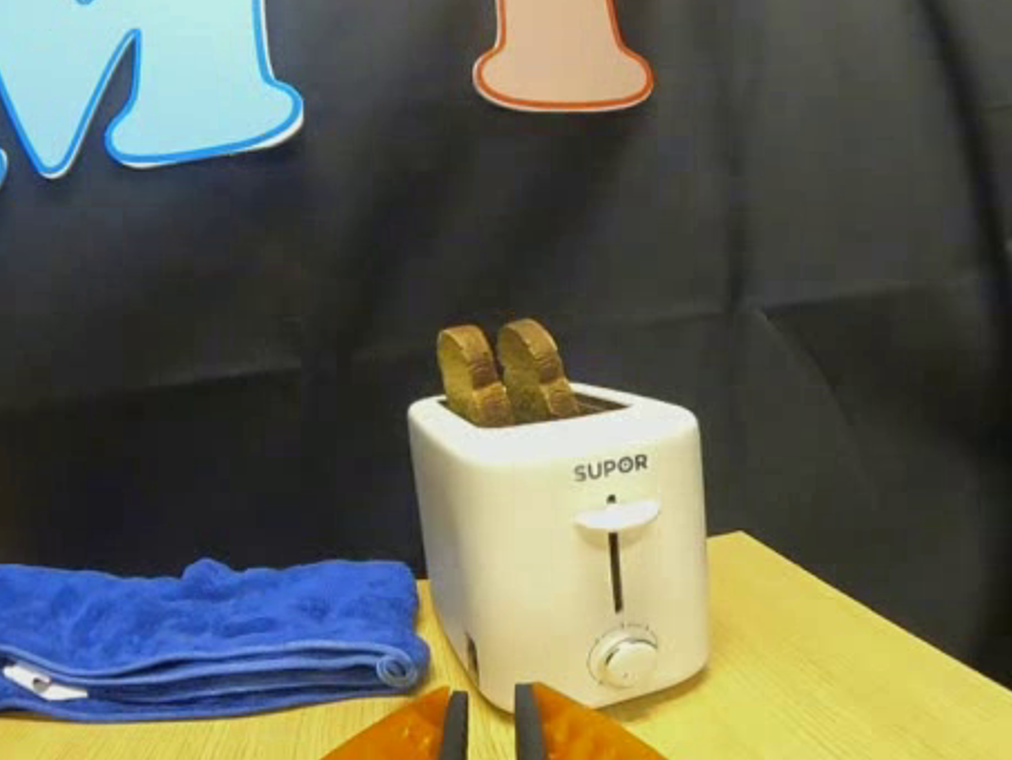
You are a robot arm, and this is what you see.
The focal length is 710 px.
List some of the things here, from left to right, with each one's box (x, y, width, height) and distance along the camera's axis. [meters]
white toaster: [408, 383, 301, 328], 0.288 m
bread slice: [437, 323, 76, 105], 0.366 m
bread slice: [499, 319, 81, 104], 0.371 m

